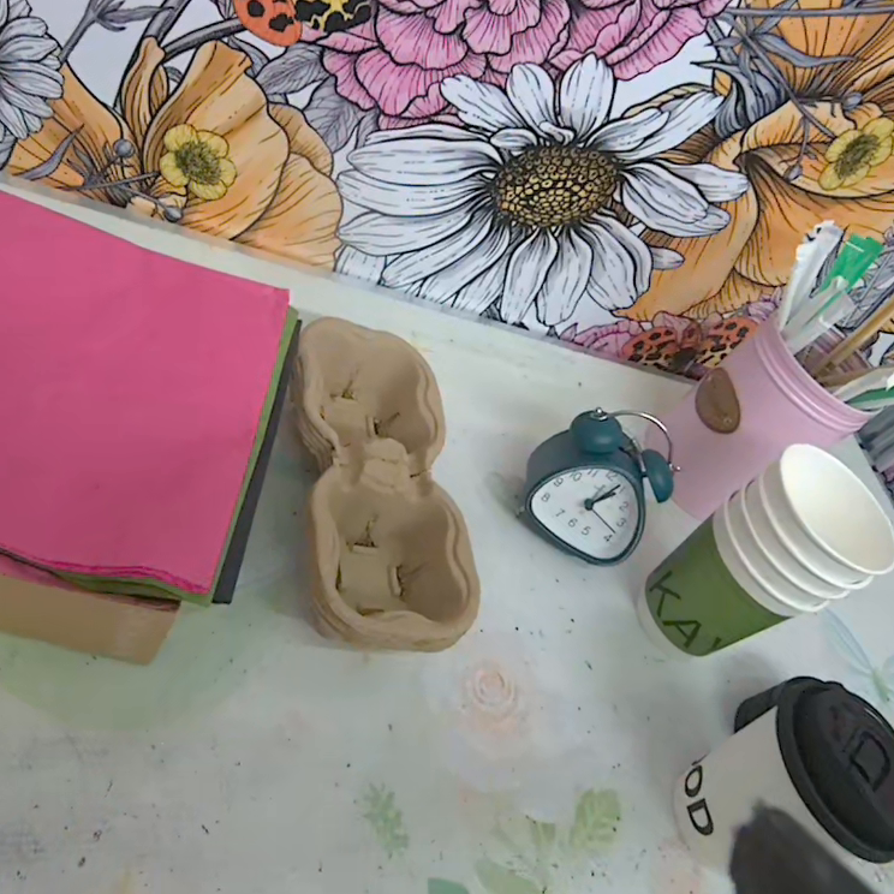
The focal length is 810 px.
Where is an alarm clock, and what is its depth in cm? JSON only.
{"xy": [596, 477], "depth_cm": 57.1}
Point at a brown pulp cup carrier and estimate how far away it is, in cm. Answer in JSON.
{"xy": [395, 583], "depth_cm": 50.3}
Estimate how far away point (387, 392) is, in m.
0.573
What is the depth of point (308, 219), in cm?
67.4
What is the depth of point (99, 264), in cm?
48.5
